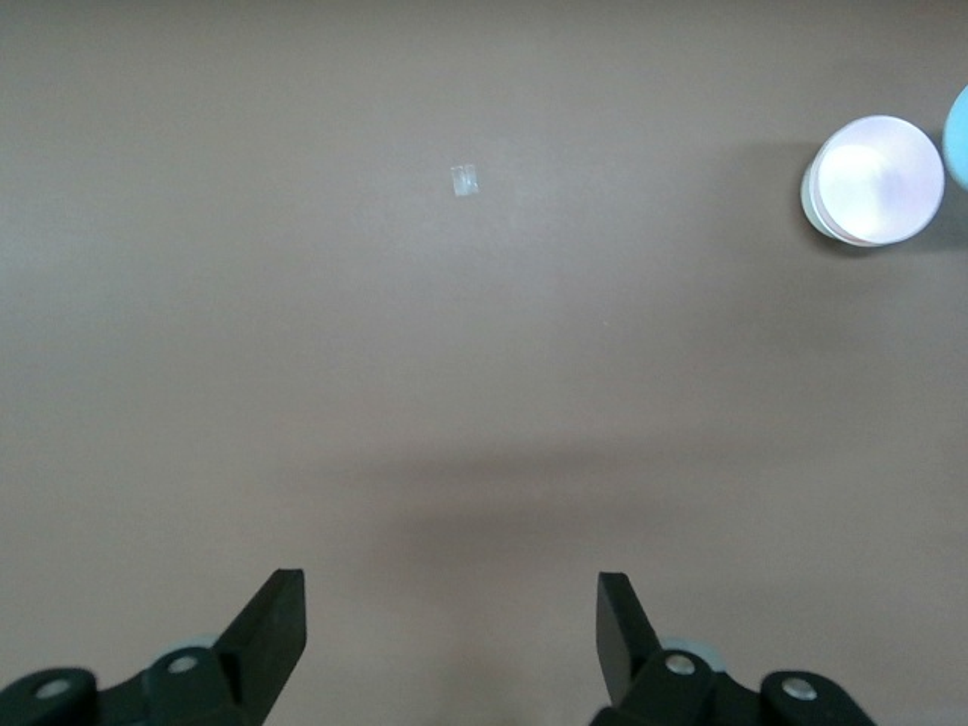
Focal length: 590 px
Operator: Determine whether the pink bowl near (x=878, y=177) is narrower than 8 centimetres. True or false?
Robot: False.
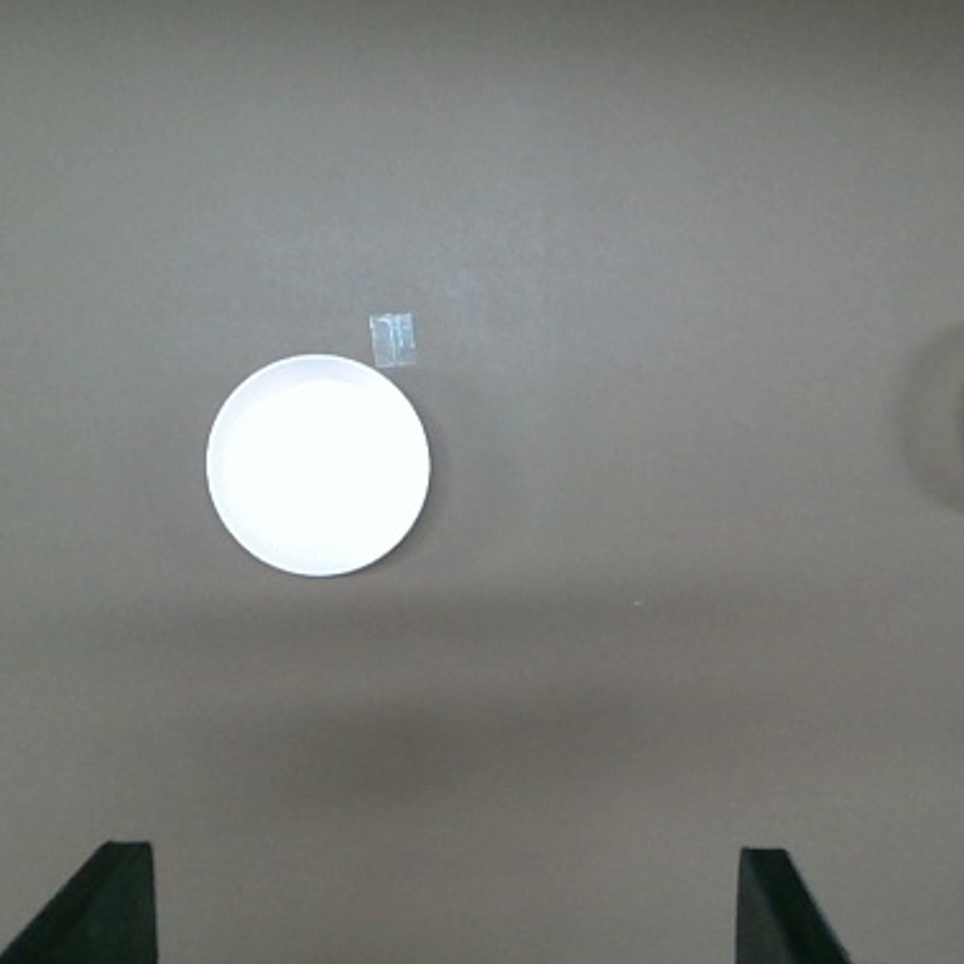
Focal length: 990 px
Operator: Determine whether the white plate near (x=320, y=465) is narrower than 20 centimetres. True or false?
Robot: True.
